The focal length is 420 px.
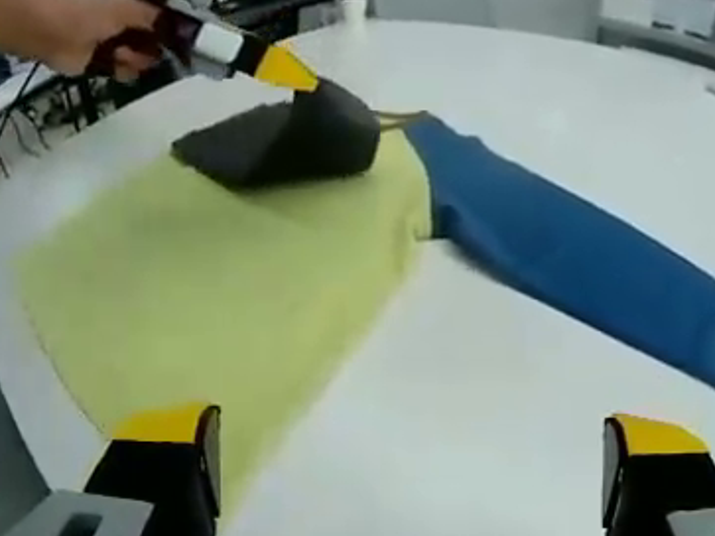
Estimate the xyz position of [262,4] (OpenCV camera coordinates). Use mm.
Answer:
(-608, -1537, 2081)

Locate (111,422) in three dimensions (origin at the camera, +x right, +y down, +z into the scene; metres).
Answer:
(-0.144, 0.092, 0.200)

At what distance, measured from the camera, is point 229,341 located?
240 millimetres

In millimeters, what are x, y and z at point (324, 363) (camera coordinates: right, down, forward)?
(-19, 53, 225)

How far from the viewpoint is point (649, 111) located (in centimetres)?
45.9

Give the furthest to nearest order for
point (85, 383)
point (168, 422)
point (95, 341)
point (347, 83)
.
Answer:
point (347, 83) > point (95, 341) > point (85, 383) > point (168, 422)

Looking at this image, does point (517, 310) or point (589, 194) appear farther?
point (589, 194)

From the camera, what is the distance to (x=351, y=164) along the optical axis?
1.130ft

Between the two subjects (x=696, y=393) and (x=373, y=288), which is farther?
(x=373, y=288)

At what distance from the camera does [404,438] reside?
0.614ft

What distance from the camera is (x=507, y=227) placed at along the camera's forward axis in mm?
293

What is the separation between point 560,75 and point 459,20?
2.566 ft

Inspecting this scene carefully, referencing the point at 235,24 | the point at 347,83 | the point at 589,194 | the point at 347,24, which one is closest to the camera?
the point at 589,194

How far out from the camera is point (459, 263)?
0.275 metres

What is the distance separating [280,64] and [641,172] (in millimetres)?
350

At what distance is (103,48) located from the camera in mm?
246

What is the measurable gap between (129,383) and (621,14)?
86.68 inches

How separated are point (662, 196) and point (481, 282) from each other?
0.717ft

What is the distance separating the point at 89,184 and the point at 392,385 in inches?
17.69

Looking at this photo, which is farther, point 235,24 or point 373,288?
point 235,24

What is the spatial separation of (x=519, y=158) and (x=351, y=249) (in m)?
0.203

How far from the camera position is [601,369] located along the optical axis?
196 mm

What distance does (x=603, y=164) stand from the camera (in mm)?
354
